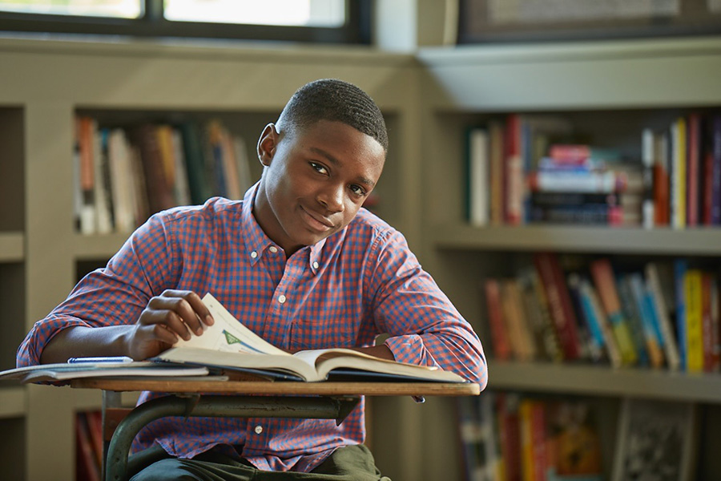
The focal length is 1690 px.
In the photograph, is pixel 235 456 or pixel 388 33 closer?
pixel 235 456

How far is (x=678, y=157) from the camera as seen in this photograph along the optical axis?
4.73m

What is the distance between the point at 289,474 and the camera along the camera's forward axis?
2515mm

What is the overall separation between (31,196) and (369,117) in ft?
5.82

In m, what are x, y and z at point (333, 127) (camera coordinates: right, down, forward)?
(-0.04, -0.18, 2.68)

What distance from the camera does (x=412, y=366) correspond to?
7.36 feet

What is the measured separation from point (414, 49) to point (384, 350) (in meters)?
2.69

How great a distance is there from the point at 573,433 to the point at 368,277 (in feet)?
8.21

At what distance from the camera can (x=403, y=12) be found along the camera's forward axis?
17.0 feet

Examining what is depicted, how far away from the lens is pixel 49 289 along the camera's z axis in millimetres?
4335

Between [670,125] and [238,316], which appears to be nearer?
[238,316]

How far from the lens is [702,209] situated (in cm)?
475

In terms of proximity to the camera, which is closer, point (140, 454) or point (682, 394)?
point (140, 454)

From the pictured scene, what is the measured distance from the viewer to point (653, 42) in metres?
4.61

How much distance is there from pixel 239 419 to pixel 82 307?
31 cm

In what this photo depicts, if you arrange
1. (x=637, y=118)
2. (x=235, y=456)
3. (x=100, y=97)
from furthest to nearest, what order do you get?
(x=637, y=118) → (x=100, y=97) → (x=235, y=456)

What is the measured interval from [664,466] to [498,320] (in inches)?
26.8

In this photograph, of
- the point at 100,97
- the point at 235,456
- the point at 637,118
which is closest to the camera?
the point at 235,456

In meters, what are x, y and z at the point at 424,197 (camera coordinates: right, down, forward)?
(0.20, -0.13, 5.12)

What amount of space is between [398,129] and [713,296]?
1061 mm

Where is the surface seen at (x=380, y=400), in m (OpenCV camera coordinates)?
(0.06, 0.49, 5.23)

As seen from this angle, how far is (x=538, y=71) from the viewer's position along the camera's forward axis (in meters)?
4.82

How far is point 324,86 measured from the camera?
277 cm
